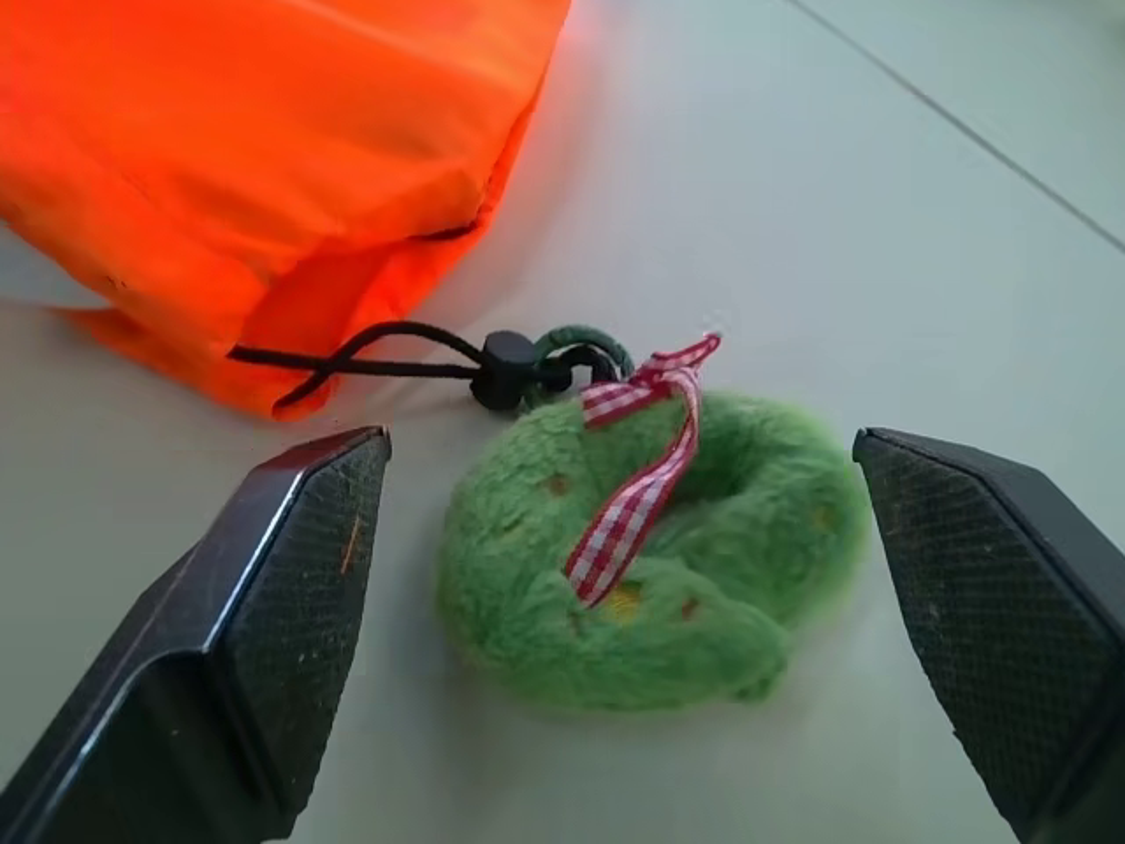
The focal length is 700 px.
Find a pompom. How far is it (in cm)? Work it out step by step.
Location: (651, 565)
Edge pixels: (438, 560), (863, 543)
Size in the image = √((863 - 438)² + (560 - 543)²) = 425 px
Actual size ≈ 6.4 cm
Distance from the camera = focal length × actual size / size in the image = 700 × 6.4 / 425 = 10.5 cm
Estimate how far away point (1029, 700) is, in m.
0.064
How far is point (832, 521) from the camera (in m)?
0.103
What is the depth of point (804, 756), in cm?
10.2
